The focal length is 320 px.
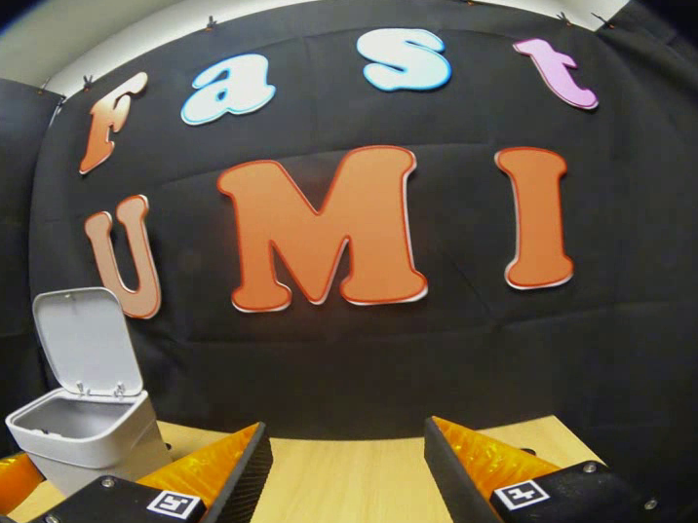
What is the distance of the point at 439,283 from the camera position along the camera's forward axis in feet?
1.75

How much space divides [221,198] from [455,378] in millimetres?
613

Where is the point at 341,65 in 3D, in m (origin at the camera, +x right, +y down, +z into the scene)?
(-0.010, -0.506, 0.574)

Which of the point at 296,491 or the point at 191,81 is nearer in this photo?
the point at 296,491

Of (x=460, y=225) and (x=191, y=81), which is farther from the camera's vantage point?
(x=191, y=81)

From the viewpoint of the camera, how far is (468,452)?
95mm

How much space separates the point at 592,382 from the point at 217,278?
0.89 metres

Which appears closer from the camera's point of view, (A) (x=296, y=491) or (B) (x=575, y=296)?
(A) (x=296, y=491)

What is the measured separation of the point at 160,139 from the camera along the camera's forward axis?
598mm

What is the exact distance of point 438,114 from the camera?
1.781ft

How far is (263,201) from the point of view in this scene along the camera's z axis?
55.5cm

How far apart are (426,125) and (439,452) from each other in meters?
0.60

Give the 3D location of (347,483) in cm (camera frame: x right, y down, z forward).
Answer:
(0.3, 46.1, 43.6)

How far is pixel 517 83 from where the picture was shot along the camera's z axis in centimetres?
53.9

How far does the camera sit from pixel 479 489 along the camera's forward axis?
0.07 m

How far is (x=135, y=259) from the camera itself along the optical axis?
58.1 cm

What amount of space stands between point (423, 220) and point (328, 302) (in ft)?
0.78
